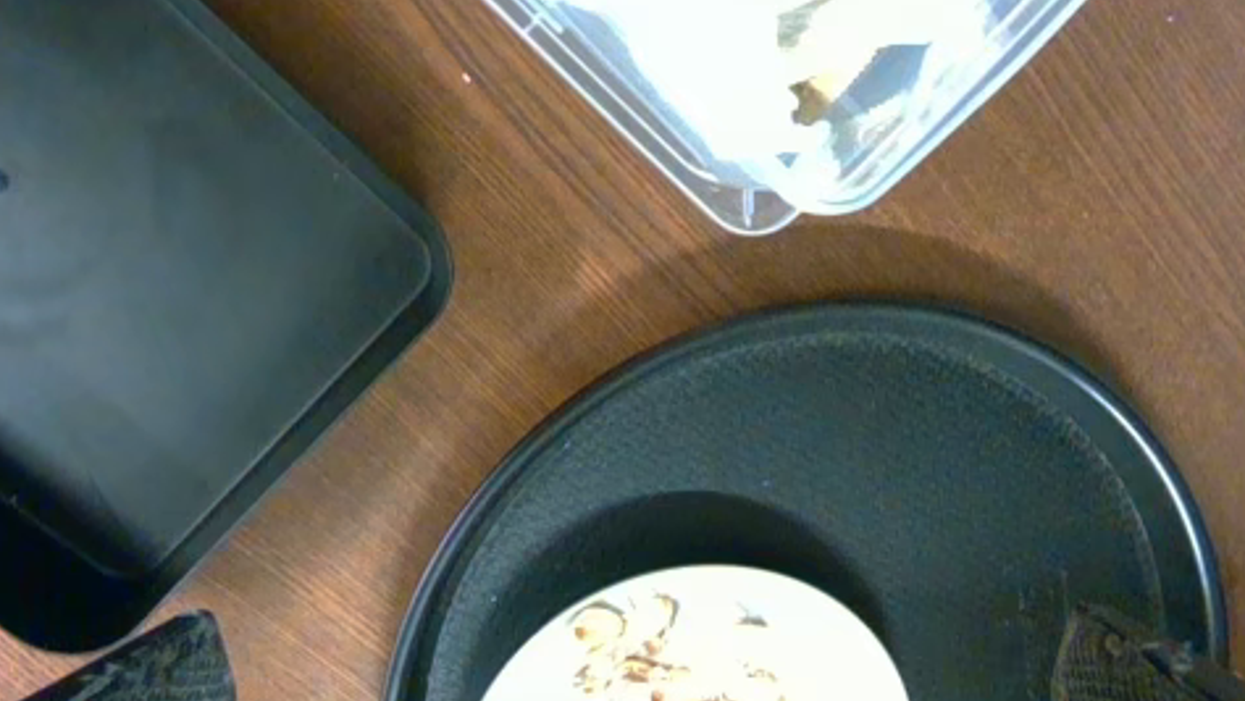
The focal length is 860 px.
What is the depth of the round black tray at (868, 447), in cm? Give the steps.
Actual size ≈ 33.3 cm
Opposite edges: (430, 565), (1211, 561)
Apparent size = √((1211 - 430)² + (565 - 561)²) = 781 px
Distance from the camera = focal length × actual size / apparent size = 860 × 33.3 / 781 = 36.7 cm
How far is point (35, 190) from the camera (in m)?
0.282
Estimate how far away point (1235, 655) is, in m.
0.401
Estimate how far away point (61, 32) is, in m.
0.277
